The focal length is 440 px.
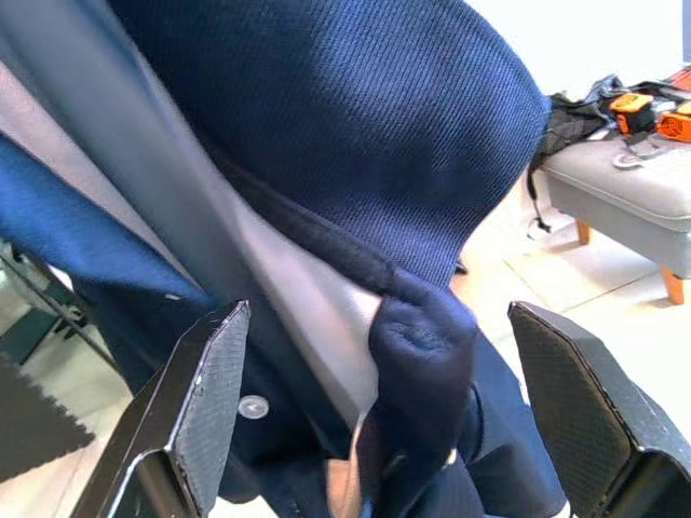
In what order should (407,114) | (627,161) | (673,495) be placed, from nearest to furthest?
1. (673,495)
2. (407,114)
3. (627,161)

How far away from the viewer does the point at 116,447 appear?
66mm

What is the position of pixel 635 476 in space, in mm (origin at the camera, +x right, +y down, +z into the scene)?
(44, 34, 66)

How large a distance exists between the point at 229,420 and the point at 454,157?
7.4 centimetres

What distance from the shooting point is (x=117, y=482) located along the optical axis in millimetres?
60

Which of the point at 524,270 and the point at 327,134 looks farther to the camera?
the point at 524,270

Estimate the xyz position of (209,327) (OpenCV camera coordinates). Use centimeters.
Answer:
(-2.8, 1.5, 9.0)

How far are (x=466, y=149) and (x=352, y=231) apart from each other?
3.2 centimetres

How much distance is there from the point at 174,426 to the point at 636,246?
3.560ft

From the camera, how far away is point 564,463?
0.277 feet

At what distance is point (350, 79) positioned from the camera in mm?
86

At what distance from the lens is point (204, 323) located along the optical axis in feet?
0.306

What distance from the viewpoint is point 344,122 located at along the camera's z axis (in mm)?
90

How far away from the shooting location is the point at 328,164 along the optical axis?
0.096 metres

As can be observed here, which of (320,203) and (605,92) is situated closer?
(320,203)

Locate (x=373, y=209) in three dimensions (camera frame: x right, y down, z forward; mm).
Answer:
(6, -10, 103)

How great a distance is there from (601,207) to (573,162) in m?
0.116

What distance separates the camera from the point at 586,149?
96.5cm

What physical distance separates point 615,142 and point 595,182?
10.3 centimetres

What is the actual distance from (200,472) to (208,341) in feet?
0.075

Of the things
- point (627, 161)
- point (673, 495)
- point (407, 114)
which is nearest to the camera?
point (673, 495)

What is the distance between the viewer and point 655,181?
877 mm

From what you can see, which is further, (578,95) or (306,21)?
(578,95)
